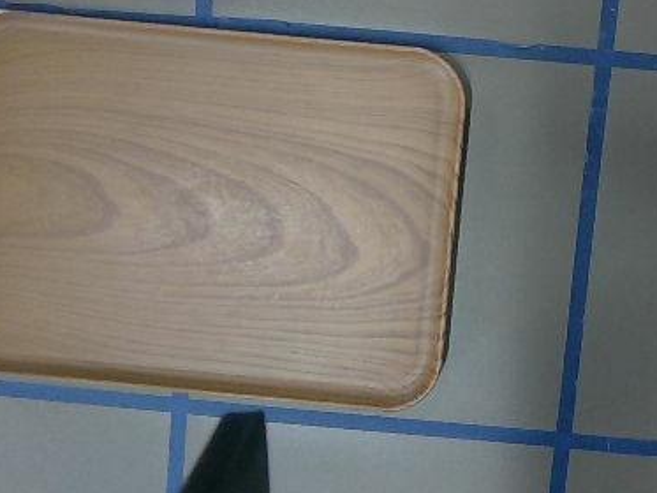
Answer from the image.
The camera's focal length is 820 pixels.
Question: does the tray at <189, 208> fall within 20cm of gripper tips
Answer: No.

